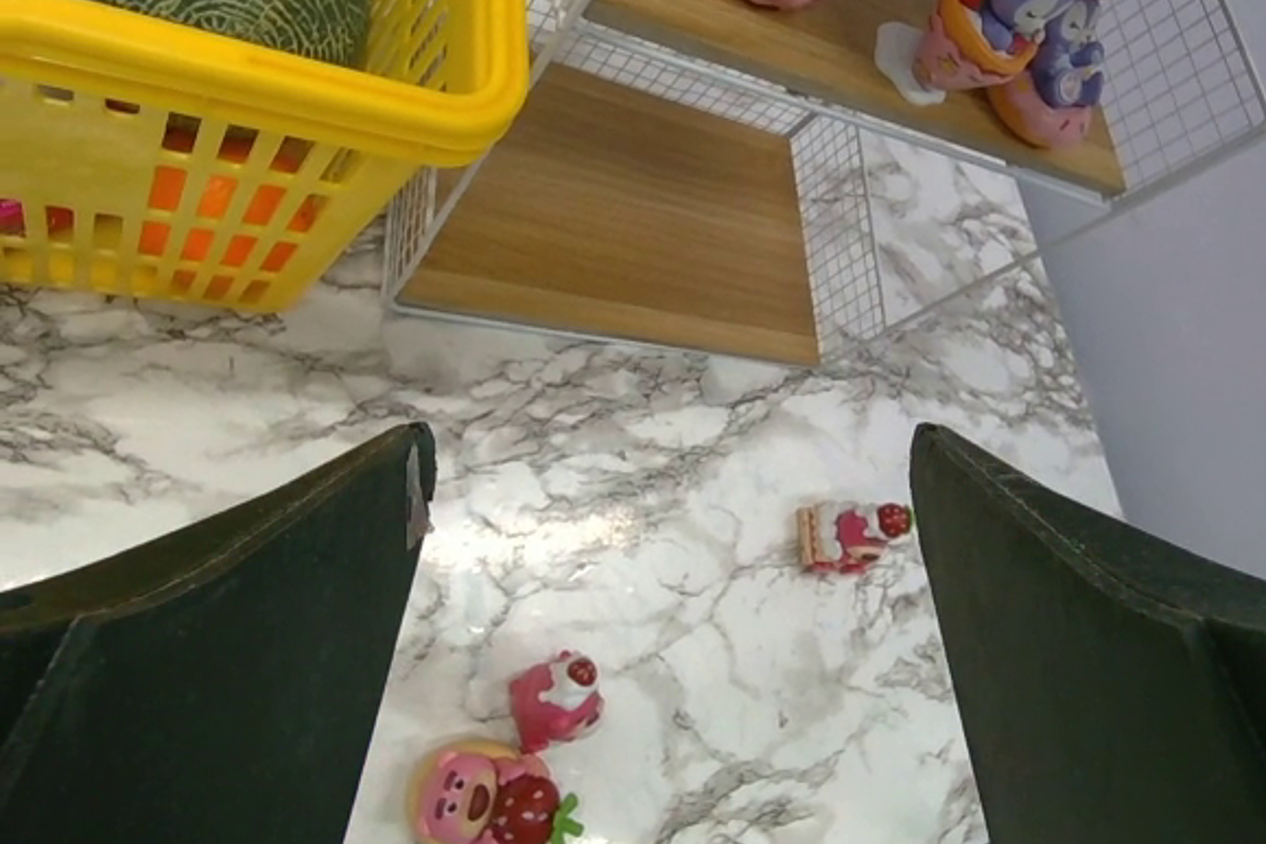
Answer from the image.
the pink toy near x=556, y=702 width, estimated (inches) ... 1.4
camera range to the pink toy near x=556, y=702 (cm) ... 38.5
